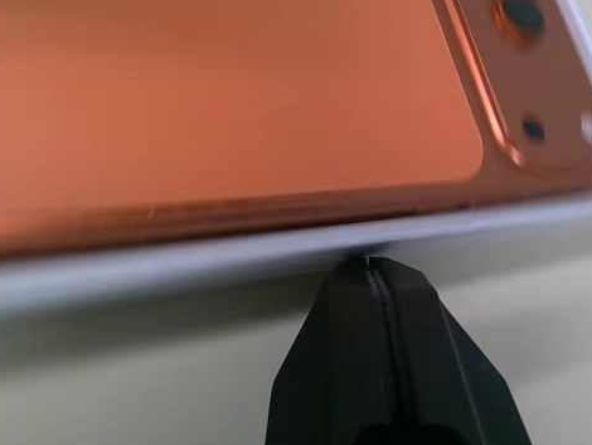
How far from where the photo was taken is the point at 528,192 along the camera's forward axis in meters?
0.107

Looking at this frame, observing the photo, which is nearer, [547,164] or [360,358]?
[360,358]

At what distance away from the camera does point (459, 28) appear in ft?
0.397

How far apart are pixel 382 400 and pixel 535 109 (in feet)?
0.290

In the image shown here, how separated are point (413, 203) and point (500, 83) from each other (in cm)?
4.5

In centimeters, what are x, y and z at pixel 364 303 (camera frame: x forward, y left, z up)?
(7.3, -1.0, -1.2)

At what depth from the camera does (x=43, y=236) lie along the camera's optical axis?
76 millimetres

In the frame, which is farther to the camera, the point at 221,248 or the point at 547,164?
the point at 547,164

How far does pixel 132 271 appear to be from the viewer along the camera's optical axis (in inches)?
3.05

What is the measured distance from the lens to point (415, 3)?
0.121m

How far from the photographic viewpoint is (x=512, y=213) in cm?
10.4

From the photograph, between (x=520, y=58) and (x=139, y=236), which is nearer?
(x=139, y=236)

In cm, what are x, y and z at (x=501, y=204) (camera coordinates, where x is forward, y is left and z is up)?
(10.3, -4.3, 0.4)

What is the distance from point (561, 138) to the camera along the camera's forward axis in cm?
11.6

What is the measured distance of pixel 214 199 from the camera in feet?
0.266

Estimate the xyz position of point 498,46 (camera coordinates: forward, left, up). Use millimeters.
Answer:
(120, -50, 43)

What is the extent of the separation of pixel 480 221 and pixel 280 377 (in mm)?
54

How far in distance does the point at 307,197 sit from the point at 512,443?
49 mm

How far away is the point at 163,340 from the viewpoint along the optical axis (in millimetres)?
80
